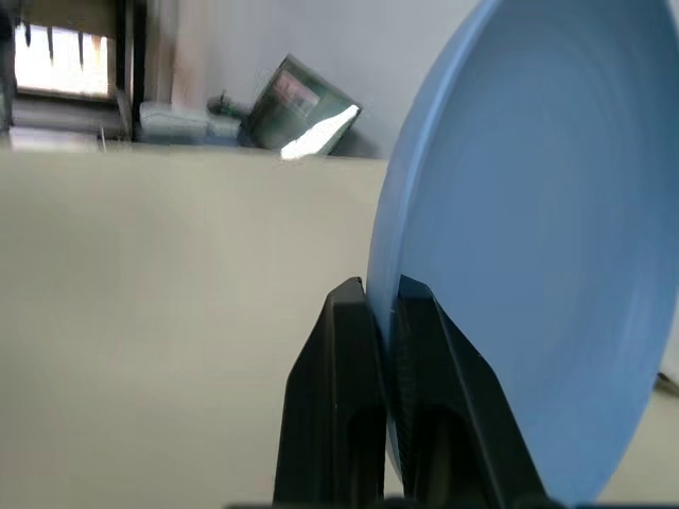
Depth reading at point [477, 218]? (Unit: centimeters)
12.5 cm.
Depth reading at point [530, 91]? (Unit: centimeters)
12.7 cm.
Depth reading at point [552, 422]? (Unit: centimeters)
16.4 cm.
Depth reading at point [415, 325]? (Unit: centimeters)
7.3 cm.
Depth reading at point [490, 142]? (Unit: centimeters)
12.2 cm.
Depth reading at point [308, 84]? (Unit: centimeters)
89.9 cm.
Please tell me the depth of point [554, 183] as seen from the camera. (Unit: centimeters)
14.8 cm, roughly.
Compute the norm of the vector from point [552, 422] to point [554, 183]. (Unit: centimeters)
9.3 cm or so.
